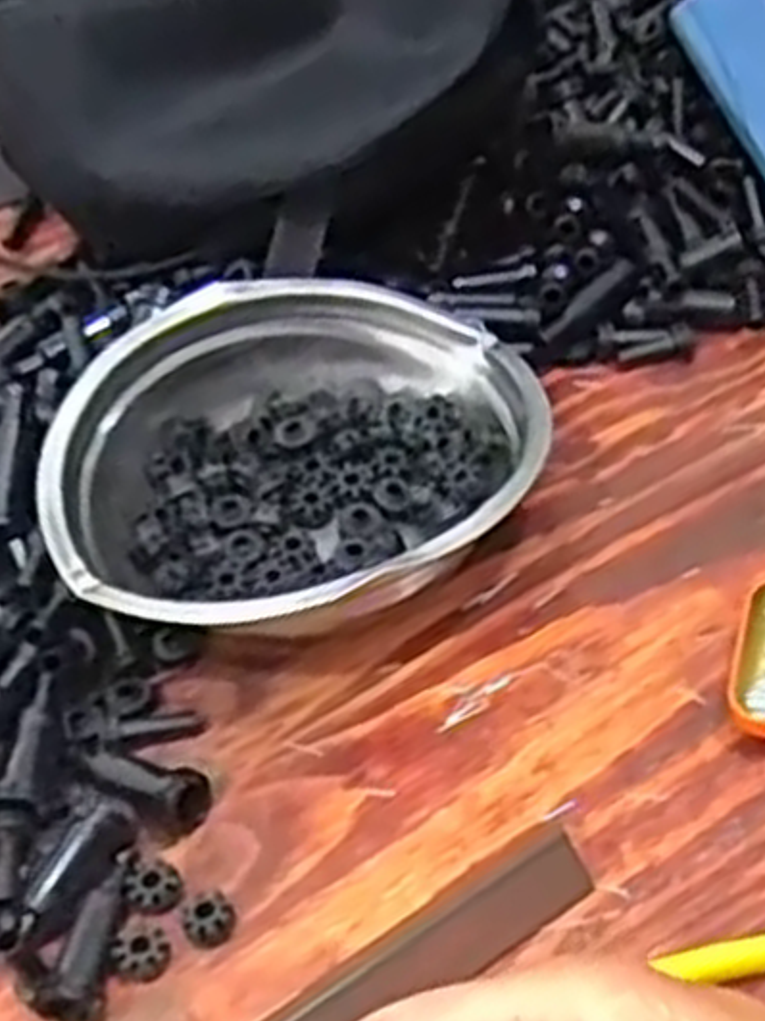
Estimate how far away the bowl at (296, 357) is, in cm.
62.5
